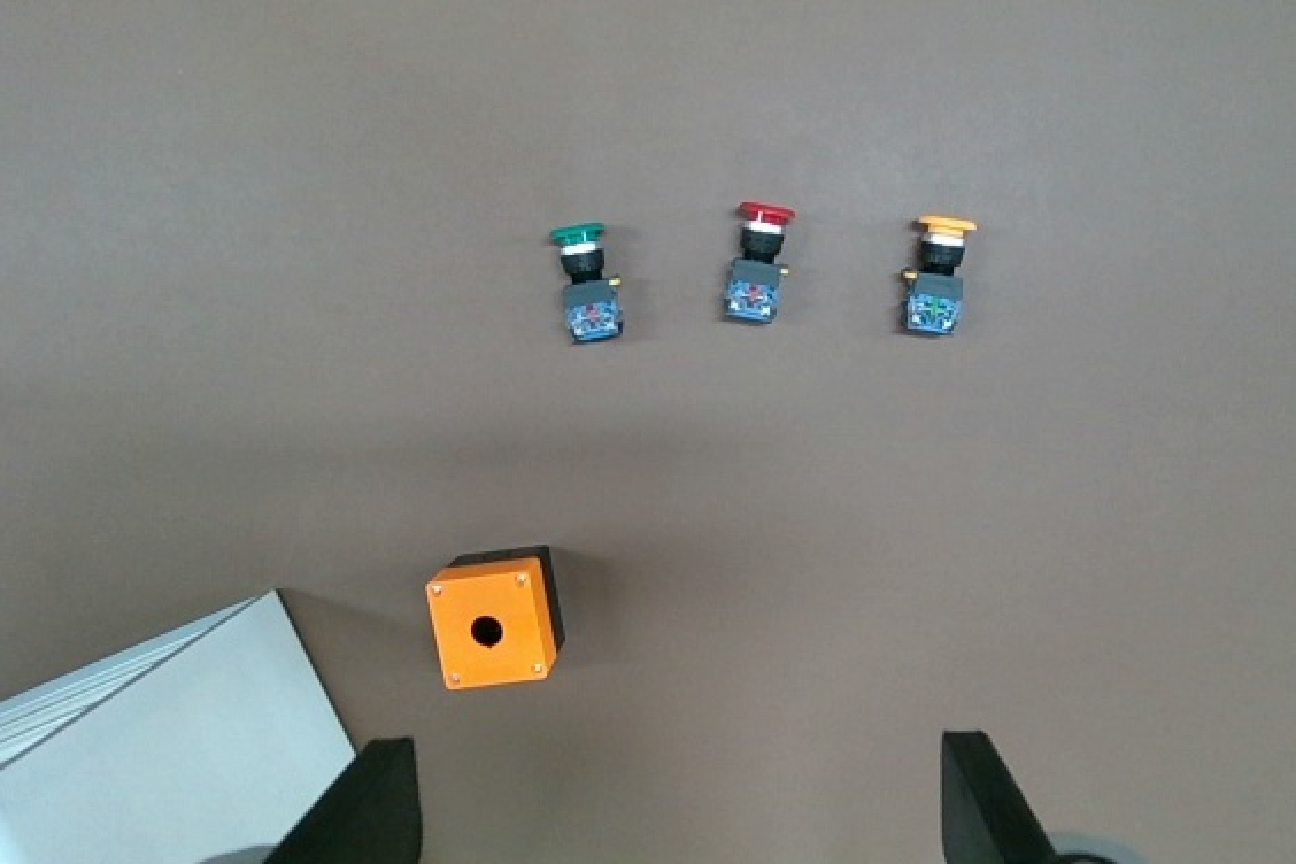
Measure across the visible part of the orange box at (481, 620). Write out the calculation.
True size ≈ 8.3 cm
Opposite edges: (434, 628), (557, 608)
Size in the image = √((557 − 434)² + (628 − 608)²) = 125 px
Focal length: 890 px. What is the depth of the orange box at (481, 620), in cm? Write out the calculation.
Distance from the camera = focal length × true size ÷ size in the image = 890 × 8.3 ÷ 125 = 59.1 cm
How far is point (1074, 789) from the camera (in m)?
0.687
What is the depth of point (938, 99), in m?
0.605
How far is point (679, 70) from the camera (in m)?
0.605
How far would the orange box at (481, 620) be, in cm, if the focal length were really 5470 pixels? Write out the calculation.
Distance from the camera = focal length × true size ÷ size in the image = 5470 × 8.3 ÷ 125 = 363.2 cm
